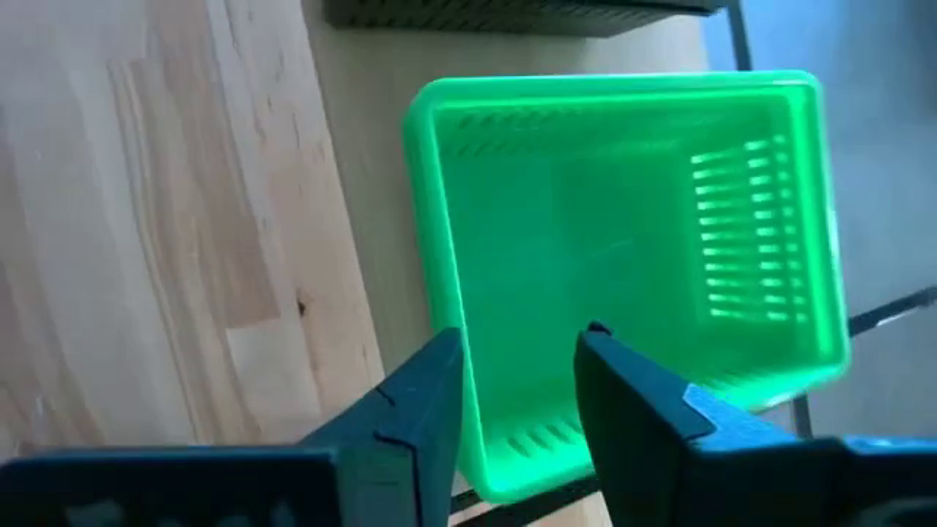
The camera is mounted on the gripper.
Depth of the green basket at (630,251) from the viewer? 39.9 centimeters.
From the wrist camera, does the green basket at (630,251) show up left or right of the gripper? Right.
